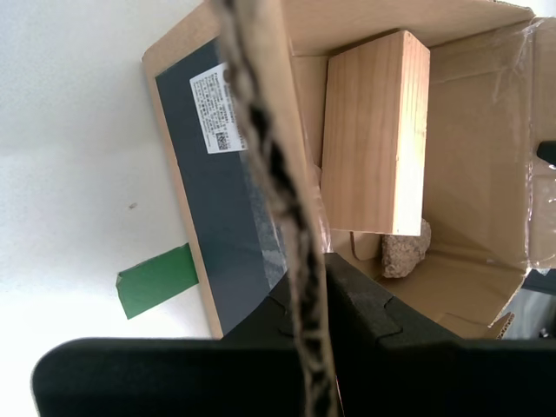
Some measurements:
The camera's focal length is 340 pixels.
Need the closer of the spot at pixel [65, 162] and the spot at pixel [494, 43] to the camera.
spot at pixel [65, 162]
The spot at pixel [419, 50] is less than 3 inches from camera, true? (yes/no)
no
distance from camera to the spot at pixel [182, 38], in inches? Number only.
5.3
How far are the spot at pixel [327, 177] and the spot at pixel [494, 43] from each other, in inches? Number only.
6.2
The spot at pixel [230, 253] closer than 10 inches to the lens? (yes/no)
yes
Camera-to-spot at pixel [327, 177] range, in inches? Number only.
9.4
